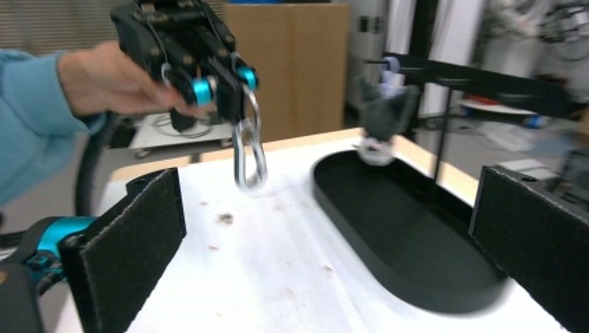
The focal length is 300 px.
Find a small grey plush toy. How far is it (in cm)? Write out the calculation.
Position in the image: (389, 100)
Edges: (387, 71), (389, 162)
Size in pixels = √((389 − 387)² + (162 − 71)²) = 91 px
Real size ≈ 13.3 cm
Distance from the camera = focal length × real size ÷ size in pixels = 300 × 13.3 ÷ 91 = 43.8 cm
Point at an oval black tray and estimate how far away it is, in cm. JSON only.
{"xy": [402, 225], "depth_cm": 38.3}
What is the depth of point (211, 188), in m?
0.476
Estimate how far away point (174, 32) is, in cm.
22.2
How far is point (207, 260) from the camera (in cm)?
33.9
